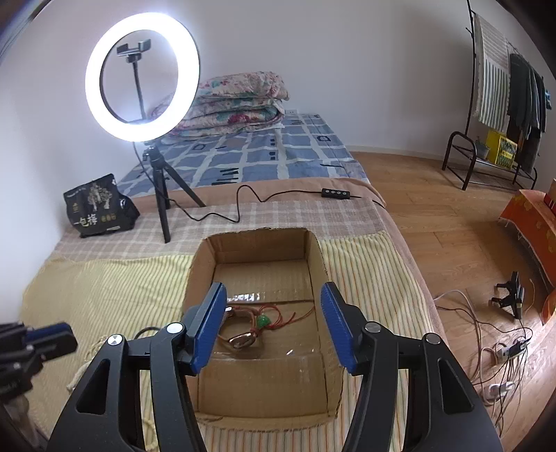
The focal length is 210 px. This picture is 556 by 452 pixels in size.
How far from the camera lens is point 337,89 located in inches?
48.82

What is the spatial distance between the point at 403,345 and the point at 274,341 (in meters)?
0.211

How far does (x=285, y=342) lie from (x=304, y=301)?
0.066 metres

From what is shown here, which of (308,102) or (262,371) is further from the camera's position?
(308,102)

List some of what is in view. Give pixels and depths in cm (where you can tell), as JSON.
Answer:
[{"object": "red-strapped watch", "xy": [240, 335], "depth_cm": 23.1}, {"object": "black snack bag", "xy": [99, 206], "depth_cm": 41.6}, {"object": "clothes rack", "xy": [472, 64]}, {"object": "tripod", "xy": [158, 164], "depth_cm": 38.0}, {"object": "open cardboard box", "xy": [314, 257], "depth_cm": 29.8}]

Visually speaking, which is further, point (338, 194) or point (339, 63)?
point (339, 63)

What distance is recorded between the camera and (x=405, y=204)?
993 millimetres

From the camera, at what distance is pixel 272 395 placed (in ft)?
0.634

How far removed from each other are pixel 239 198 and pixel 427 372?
1.640 ft

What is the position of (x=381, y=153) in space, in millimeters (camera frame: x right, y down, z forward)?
(885, -636, 1520)

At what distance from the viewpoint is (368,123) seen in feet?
4.565

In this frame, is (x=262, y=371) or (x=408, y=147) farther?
(x=408, y=147)

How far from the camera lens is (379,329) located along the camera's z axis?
7.1 centimetres

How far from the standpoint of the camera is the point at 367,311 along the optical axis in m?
0.266

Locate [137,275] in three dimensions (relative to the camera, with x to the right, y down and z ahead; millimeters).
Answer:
(-259, 85, 342)

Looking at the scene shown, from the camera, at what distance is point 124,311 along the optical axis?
0.285 m

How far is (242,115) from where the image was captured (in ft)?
3.203

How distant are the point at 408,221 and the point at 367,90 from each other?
103.6cm
